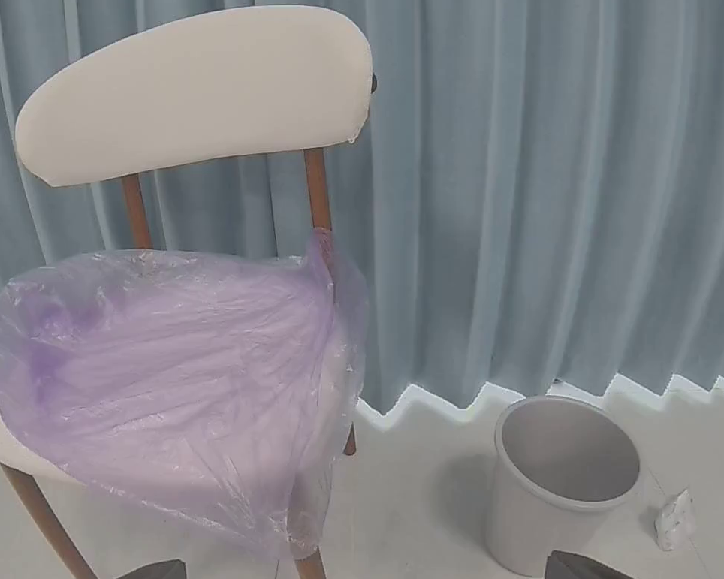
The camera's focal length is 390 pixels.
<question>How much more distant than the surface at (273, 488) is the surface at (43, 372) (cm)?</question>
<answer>9.2cm</answer>
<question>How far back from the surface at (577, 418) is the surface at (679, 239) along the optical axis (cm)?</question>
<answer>20.8cm</answer>
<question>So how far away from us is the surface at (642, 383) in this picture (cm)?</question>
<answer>89.6cm</answer>
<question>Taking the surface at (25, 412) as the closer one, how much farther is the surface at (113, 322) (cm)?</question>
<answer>12.1cm</answer>
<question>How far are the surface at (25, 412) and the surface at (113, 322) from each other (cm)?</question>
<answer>14.0cm</answer>
